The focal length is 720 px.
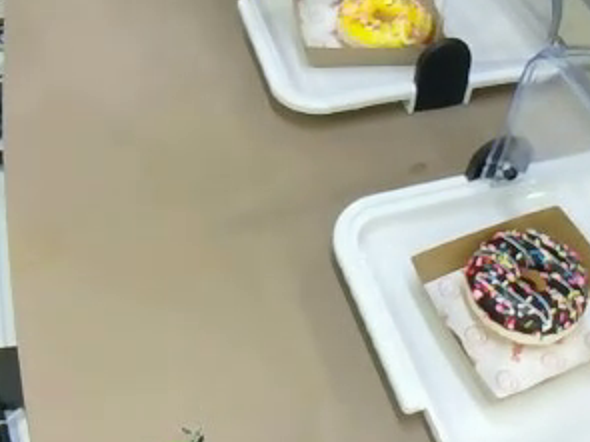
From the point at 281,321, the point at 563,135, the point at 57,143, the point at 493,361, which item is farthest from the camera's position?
the point at 57,143

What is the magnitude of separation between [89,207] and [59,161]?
6.5cm

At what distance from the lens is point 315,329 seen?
531 millimetres

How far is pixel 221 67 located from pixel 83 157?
0.165 metres

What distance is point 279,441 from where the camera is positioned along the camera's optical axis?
477mm

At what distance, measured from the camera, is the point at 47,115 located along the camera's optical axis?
665mm

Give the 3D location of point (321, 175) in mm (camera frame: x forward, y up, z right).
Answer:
(621, 39, 22)

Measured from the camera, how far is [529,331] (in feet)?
1.608

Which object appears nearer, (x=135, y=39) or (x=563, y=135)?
(x=563, y=135)

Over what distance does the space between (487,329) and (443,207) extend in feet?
0.378

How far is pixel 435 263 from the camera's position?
537mm

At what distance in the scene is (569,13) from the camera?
7.538 ft

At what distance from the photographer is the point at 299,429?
48.2 centimetres

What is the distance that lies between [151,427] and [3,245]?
368 mm

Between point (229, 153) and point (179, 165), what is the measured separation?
45 mm

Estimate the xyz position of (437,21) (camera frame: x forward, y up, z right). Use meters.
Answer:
(0.711, 0.205, 0.141)

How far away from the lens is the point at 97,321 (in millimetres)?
532

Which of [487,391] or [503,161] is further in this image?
[503,161]

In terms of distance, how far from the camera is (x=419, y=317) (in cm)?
52.3

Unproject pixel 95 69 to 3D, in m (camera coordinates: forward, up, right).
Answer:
(0.702, 0.152, -0.203)

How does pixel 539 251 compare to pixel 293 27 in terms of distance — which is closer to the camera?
pixel 539 251

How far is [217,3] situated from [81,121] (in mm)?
214

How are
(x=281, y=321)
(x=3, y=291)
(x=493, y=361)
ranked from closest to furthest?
(x=493, y=361)
(x=281, y=321)
(x=3, y=291)
